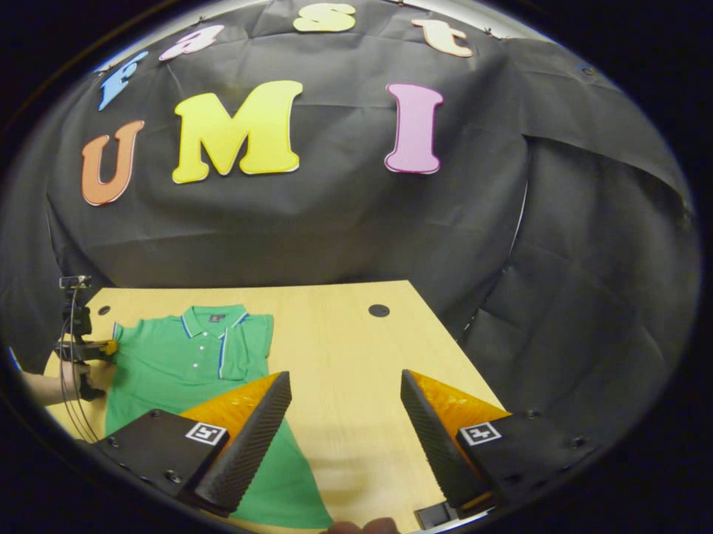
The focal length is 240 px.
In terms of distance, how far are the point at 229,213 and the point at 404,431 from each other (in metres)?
0.645

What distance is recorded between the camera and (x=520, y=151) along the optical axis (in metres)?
0.546

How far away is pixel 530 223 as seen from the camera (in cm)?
62.1

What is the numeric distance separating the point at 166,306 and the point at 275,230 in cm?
41.0

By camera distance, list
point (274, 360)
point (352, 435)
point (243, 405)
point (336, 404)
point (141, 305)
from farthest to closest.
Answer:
point (141, 305)
point (274, 360)
point (336, 404)
point (352, 435)
point (243, 405)

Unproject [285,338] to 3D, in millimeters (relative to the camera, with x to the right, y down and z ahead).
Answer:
(-147, 170, 463)

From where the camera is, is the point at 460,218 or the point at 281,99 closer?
the point at 281,99

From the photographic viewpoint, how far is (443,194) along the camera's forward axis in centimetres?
61.2

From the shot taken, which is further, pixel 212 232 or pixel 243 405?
pixel 212 232

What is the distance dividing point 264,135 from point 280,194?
184 millimetres

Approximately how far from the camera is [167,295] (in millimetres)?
561

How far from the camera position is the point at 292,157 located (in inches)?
20.07

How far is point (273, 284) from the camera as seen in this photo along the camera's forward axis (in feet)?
2.171

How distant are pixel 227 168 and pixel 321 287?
45.5cm

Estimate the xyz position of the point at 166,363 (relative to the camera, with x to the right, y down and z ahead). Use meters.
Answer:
(-0.384, 0.221, 0.332)

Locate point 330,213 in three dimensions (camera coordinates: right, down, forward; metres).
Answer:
(-0.064, -0.153, 0.589)

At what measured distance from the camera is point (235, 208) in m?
0.534

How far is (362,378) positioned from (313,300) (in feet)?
0.953

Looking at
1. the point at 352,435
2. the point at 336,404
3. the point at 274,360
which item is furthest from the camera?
the point at 274,360

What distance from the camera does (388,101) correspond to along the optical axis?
47.3 centimetres

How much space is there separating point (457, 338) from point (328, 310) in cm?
67.5

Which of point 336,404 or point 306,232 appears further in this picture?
point 306,232

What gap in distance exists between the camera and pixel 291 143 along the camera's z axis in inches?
19.40
